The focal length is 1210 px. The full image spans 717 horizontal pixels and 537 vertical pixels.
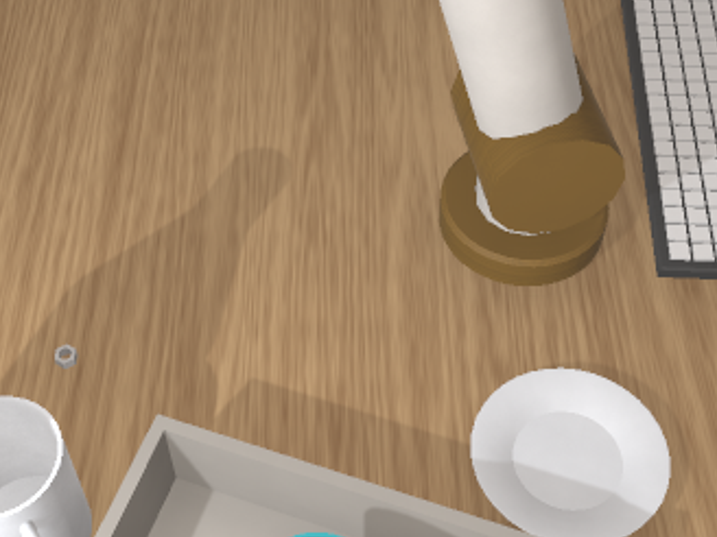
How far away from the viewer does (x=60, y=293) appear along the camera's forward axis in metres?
1.008

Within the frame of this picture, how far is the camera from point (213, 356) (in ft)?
3.189

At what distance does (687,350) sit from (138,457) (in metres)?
0.439

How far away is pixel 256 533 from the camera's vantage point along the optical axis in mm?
881

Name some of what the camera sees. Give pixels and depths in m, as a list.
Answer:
- plate (569, 457): 0.916 m
- mug (1, 476): 0.890 m

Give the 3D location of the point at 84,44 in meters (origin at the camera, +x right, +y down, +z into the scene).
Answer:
(-0.273, -0.223, 1.188)

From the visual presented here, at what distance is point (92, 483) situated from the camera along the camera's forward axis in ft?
2.974

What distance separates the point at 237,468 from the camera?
2.808 ft

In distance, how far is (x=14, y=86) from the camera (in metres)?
1.154

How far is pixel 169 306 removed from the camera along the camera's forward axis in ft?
3.283

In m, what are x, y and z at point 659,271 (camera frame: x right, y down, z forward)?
(0.247, 0.002, 1.011)

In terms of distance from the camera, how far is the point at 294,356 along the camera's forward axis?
3.190 feet
